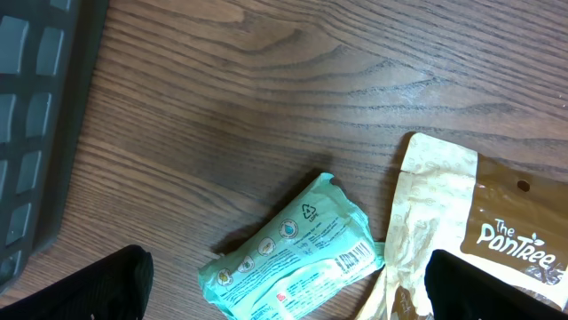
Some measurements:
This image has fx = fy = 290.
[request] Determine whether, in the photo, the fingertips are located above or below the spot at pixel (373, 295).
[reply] Above.
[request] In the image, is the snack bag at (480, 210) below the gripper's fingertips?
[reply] No.
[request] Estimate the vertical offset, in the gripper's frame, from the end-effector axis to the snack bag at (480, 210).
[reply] 1.2 inches down.
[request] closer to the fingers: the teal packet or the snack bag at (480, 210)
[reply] The teal packet.
